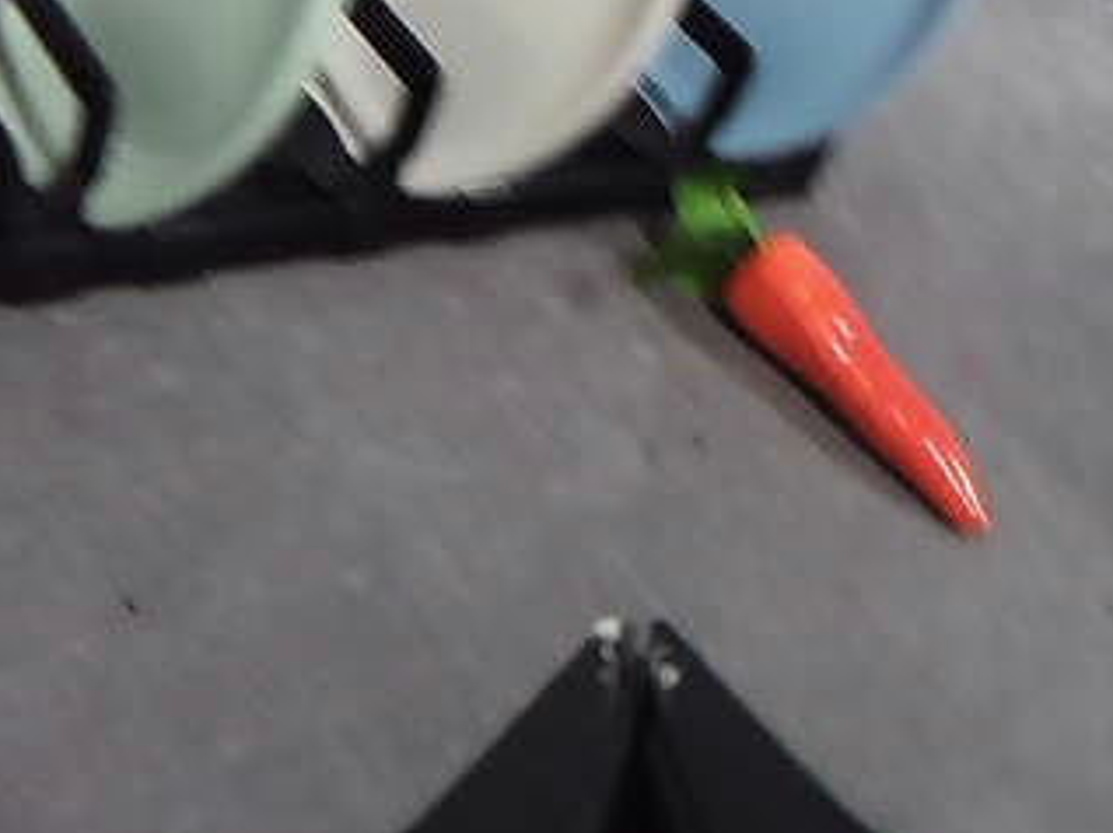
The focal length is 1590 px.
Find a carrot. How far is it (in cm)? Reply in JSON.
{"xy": [785, 299], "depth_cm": 61.5}
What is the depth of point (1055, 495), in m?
0.632
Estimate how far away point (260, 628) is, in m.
0.452
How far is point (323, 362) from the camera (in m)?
0.545
